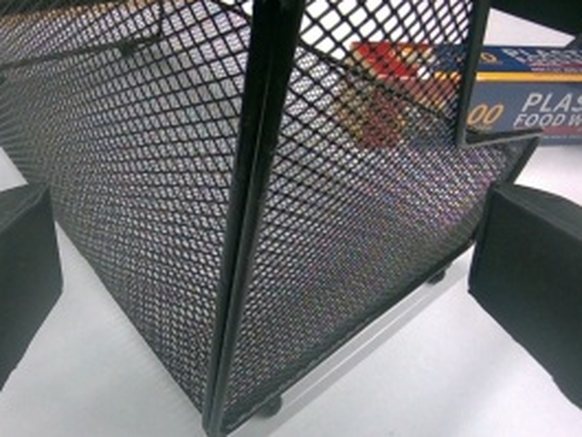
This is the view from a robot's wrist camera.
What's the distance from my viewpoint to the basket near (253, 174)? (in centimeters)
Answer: 8.3 centimeters
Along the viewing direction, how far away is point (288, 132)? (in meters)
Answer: 0.083 meters
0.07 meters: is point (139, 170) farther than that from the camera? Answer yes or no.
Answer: yes
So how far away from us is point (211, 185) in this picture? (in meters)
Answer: 0.098 meters
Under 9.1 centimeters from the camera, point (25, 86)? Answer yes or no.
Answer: no
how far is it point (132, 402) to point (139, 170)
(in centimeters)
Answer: 9.4 centimeters
